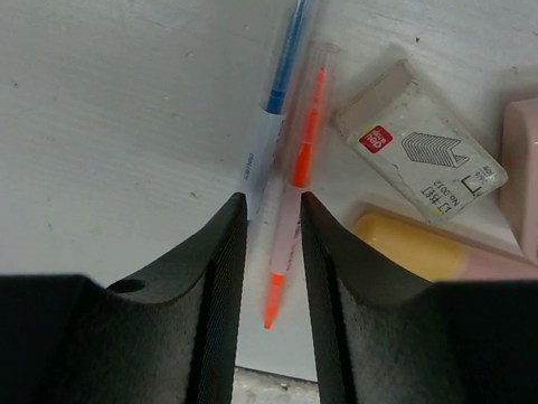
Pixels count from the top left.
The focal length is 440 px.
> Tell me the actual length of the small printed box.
The estimated length of the small printed box is 5.4 centimetres.
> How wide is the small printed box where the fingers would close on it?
To grasp the small printed box, the gripper must open about 2.9 centimetres.
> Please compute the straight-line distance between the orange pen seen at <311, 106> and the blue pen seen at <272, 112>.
Between the orange pen seen at <311, 106> and the blue pen seen at <272, 112>, the distance is 1.3 centimetres.
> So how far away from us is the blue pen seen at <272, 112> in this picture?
In this image, the depth of the blue pen seen at <272, 112> is roughly 14.7 centimetres.
